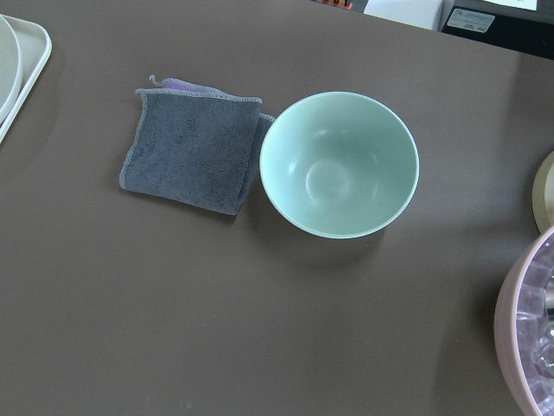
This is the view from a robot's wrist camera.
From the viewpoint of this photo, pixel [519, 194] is 15.1 inches away.
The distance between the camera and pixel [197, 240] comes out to 15.1 inches.
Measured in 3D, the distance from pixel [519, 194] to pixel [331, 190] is 7.1 inches.
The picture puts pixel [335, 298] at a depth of 14.2 inches.
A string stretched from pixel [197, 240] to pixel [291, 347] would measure 5.1 inches.
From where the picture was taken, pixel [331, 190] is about 14.9 inches away.
